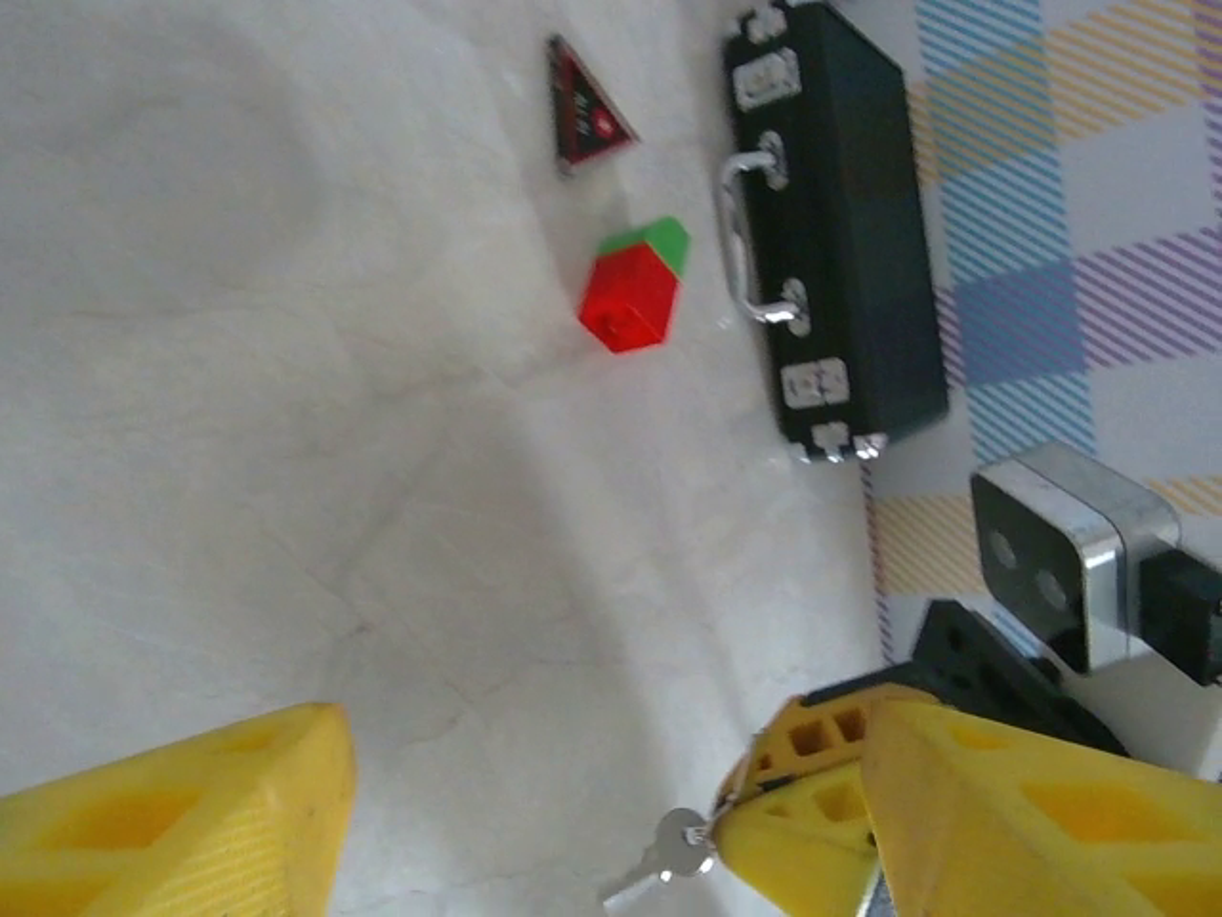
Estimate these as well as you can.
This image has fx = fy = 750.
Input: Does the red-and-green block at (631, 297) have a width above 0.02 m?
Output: yes
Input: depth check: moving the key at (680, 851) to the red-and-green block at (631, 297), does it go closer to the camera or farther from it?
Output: farther
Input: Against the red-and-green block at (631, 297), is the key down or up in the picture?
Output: down
